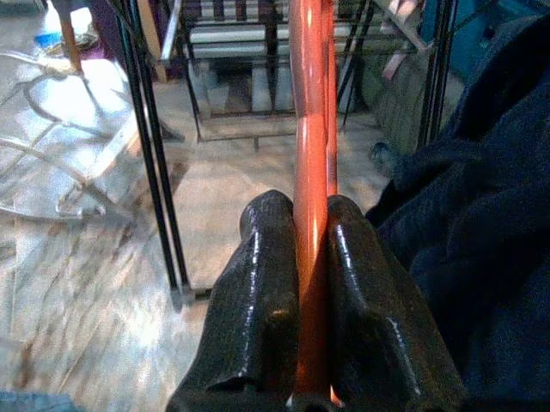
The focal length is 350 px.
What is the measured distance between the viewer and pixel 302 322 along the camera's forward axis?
0.069 meters

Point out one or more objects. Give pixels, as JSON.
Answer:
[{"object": "orange-pink hanger", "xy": [309, 129]}]

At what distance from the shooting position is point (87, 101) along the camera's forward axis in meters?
1.402

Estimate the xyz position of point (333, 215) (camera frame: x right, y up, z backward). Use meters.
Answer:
(0.014, -0.003, -0.081)

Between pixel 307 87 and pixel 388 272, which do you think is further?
pixel 307 87

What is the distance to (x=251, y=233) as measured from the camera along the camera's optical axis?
7.2 centimetres

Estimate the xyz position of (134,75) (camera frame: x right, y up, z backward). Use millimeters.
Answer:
(-245, 223, -606)

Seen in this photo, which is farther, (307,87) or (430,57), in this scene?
(430,57)

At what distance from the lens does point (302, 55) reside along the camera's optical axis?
9.5 cm

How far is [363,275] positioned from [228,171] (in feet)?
3.606

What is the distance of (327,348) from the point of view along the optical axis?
6.9 centimetres

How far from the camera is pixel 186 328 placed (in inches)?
31.60

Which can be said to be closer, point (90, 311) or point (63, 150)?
point (90, 311)

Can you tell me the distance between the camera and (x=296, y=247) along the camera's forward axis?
0.076 meters

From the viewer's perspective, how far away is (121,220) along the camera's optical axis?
3.288 feet

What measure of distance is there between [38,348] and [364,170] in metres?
0.997

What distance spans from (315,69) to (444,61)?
2.186 ft

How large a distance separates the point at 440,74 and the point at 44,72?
1104mm
